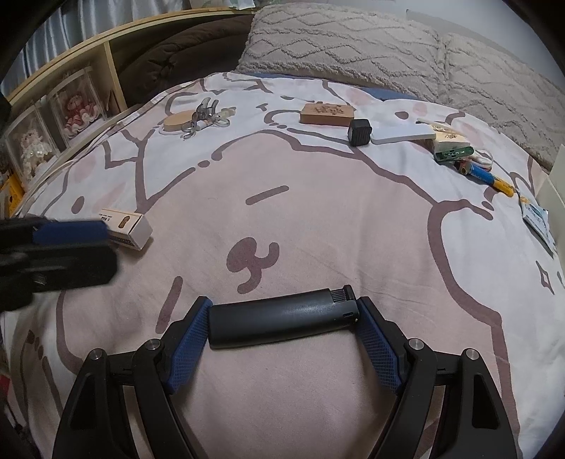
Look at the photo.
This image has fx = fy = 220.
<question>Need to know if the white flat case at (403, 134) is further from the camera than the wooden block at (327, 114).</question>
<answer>No.</answer>
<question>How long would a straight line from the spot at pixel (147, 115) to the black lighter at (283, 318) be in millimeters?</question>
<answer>Around 441 mm.</answer>
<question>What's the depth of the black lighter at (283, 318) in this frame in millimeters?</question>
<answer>Around 99 mm.</answer>
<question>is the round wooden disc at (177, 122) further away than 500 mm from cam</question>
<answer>No.</answer>
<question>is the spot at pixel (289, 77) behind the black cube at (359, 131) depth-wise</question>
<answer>Yes.</answer>
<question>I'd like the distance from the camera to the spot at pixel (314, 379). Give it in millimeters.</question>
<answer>About 80 mm from the camera.</answer>
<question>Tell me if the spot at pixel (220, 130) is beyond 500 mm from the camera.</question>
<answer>No.</answer>
